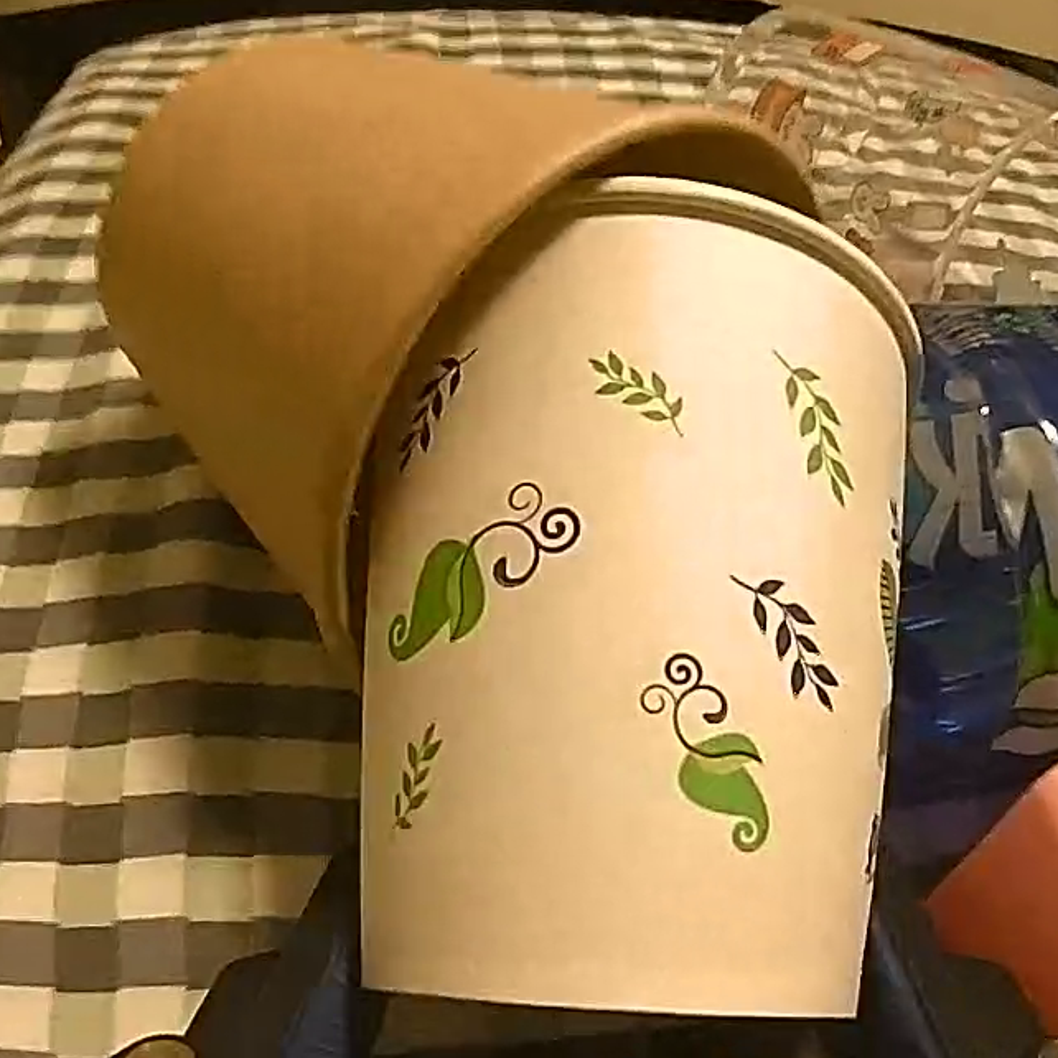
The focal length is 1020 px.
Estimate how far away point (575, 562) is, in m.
0.089
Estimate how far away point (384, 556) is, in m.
0.100
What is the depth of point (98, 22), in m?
1.106
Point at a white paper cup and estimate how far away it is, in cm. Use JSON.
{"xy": [645, 440], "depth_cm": 9.1}
